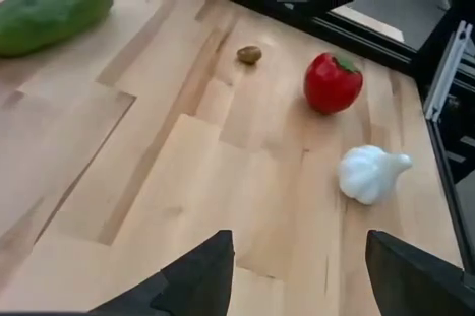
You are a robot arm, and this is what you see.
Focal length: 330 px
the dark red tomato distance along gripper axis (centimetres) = 29.0
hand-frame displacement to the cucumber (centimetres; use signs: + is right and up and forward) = -23.1, +9.0, +22.2
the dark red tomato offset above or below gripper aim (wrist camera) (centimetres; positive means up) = +4.5
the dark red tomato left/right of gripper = right
